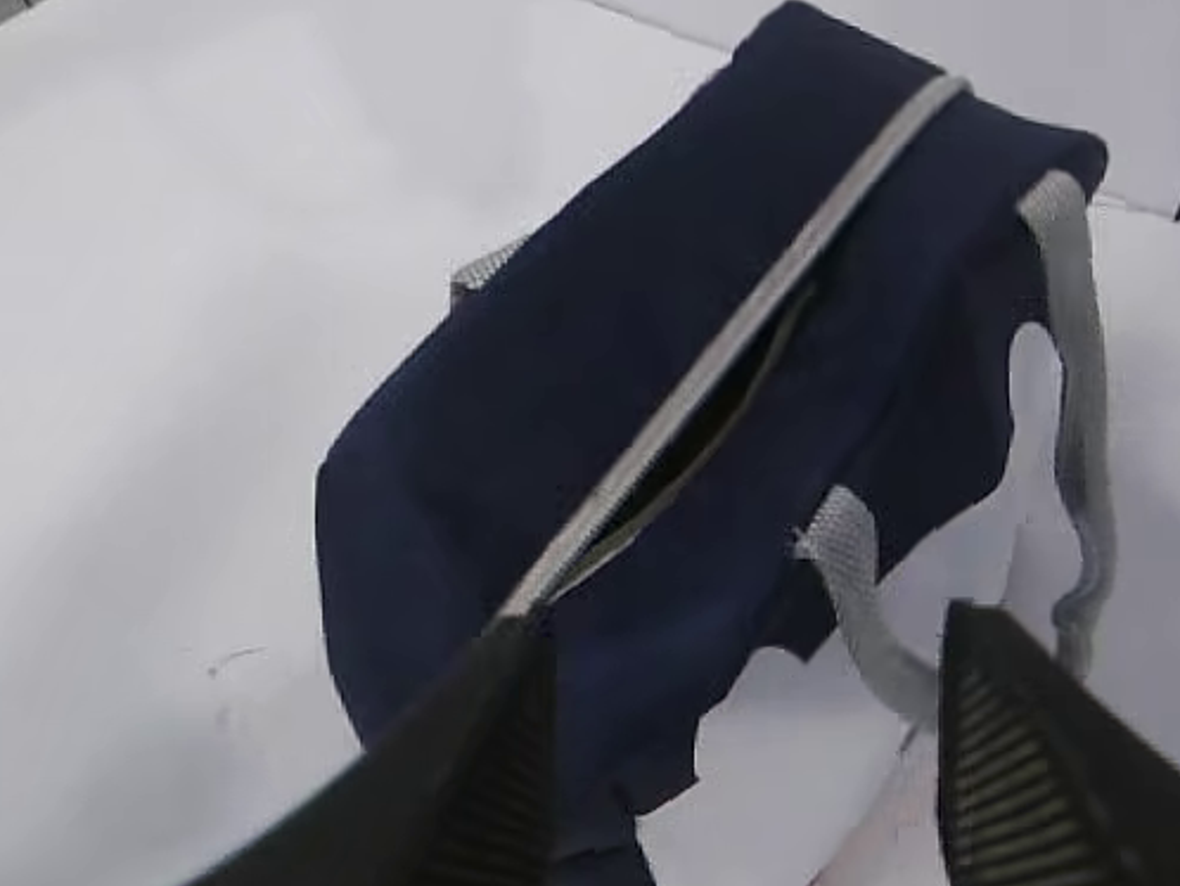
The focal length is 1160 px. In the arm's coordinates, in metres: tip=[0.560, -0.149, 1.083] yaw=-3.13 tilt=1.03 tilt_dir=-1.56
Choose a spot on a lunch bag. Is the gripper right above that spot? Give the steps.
Lunch bag: at (697, 344)
Spot straight below the gripper: below the image
Gap right in the image ≈ -0.007 m
Gap up in the image ≈ 0.100 m
Image right, in the arm's axes = (cos(yaw), sin(yaw)) = (cos(-3.13), sin(-3.13)) = (-1.000, -0.012)
Image up, in the arm's axes = (-sin(yaw), cos(yaw)) = (0.012, -1.000)
Move = gap right × image right + gap up × image up = -0.007 × (-1.000, -0.012) + 0.100 × (0.012, -1.000) = (0.008, -0.100) m
Goal = tip + move = (0.560, -0.149) + (0.008, -0.100) = (0.568, -0.249) m
Distance to move = √(0.008² + (-0.100)²) = 0.100 m
Lined up (within 0.02 m)? 0.100 ≥ 0.02, so no
